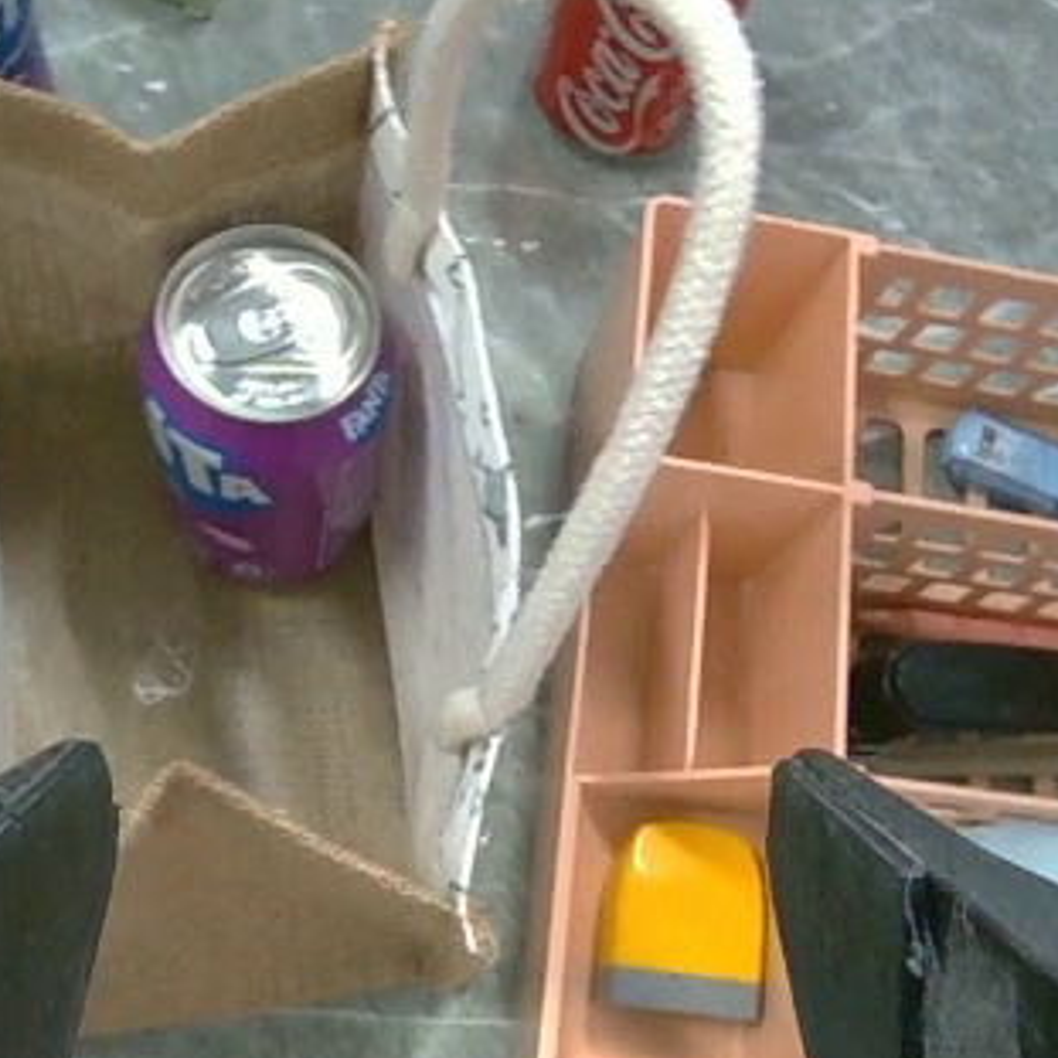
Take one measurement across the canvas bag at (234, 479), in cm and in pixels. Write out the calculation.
Physical size ≈ 23.1 cm
Endpoints: (182, 130), (313, 998)
Apparent size = √((313 − 182)² + (998 − 130)²) = 878 px
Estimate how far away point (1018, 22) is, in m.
0.543
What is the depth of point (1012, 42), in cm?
54.0
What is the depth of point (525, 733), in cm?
42.5
